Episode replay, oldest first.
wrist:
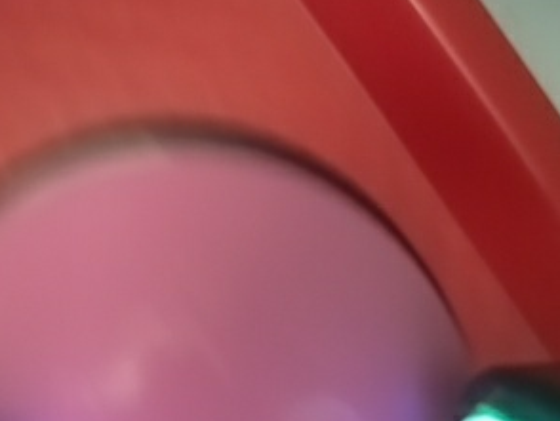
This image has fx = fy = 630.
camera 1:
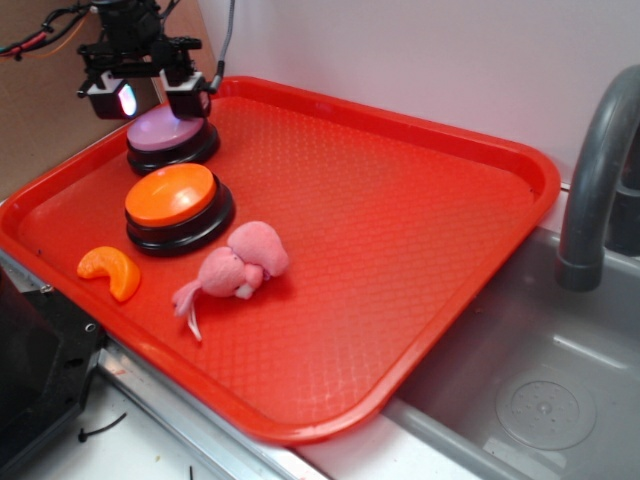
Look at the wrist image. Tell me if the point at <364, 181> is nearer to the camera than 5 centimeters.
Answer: No
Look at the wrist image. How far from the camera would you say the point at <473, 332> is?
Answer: 10.9 centimeters
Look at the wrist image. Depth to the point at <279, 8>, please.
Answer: 10.6 centimeters
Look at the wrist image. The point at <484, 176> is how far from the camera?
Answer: 10.0 centimeters
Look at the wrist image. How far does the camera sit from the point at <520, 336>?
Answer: 11.0 centimeters
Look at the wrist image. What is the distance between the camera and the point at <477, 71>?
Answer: 9.4 centimeters
